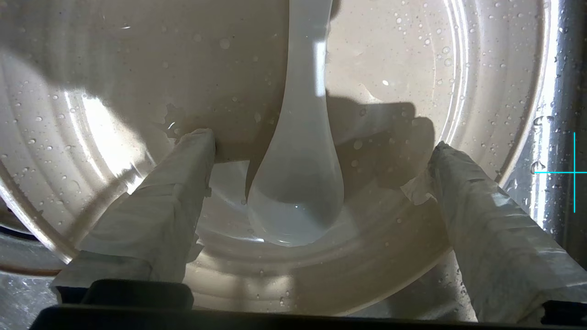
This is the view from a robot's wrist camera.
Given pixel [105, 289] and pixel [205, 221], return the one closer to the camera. Pixel [105, 289], by the look of it.
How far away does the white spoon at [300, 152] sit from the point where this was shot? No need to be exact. Roughly 0.14 m from the viewpoint.
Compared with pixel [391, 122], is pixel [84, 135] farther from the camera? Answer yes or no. No.
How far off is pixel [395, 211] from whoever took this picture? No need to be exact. Close to 0.15 m.
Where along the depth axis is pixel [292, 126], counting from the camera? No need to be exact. Looks like 0.13 m.
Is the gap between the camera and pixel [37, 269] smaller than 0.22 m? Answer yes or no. Yes.
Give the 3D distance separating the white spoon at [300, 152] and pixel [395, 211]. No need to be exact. 0.06 m
